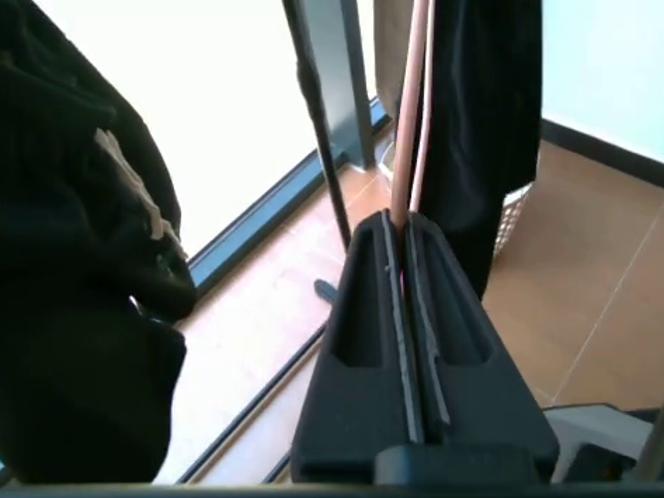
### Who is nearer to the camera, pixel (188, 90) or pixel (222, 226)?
pixel (188, 90)

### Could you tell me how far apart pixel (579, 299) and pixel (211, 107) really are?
120 centimeters

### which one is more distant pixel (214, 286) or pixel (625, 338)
pixel (214, 286)

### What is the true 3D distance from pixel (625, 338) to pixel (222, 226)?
127 centimeters

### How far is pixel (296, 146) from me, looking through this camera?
169 centimeters

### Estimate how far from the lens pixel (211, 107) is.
137 centimeters

